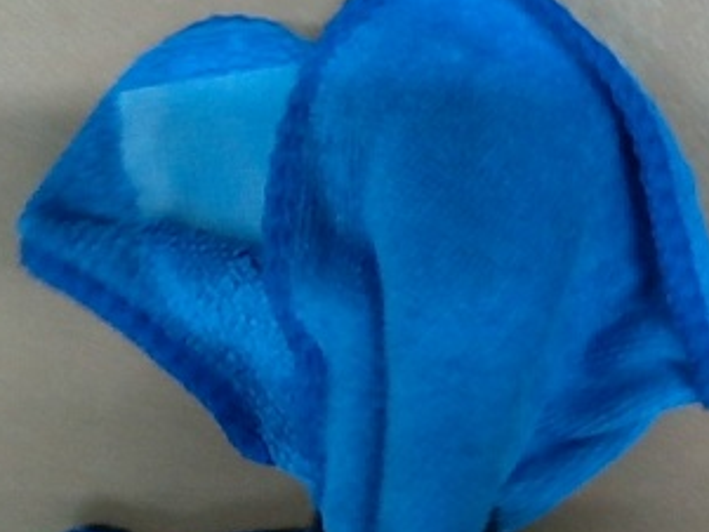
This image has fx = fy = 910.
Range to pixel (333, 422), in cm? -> 13.9 cm
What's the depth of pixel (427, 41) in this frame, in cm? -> 13.8 cm
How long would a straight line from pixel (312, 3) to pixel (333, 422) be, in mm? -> 67 mm
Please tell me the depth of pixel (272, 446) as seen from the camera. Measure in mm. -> 154 mm
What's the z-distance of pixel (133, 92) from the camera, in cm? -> 15.1 cm
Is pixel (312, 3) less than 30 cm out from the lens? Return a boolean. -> true
